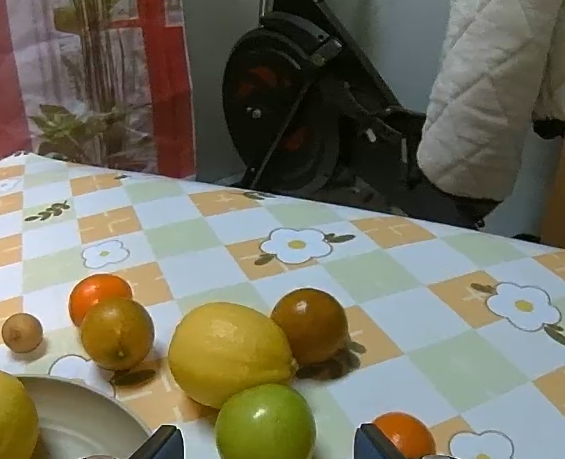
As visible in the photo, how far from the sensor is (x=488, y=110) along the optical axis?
685 mm

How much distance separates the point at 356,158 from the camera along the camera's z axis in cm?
124.8

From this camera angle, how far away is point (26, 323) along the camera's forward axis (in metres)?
0.301

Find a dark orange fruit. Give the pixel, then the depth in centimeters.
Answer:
(308,326), 27.6 centimeters

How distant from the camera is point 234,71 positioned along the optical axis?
1.422 meters

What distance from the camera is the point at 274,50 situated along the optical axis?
1258mm

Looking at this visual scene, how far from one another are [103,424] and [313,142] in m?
1.113

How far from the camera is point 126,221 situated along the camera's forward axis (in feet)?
1.502

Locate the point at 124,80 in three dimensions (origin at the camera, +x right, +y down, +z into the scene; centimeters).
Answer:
(-33.9, -33.3, 106.9)

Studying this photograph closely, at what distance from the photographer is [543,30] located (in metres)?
0.600

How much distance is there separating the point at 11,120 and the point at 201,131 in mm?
720

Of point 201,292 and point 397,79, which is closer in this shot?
point 201,292

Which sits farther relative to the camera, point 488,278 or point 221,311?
point 488,278

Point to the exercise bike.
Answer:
[307, 107]

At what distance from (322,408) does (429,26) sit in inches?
47.71

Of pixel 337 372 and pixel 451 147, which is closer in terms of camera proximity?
pixel 337 372

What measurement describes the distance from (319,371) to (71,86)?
0.926 meters

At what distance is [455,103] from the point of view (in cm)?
71.8

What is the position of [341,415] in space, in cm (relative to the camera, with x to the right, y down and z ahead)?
(3.2, 9.8, 26.1)
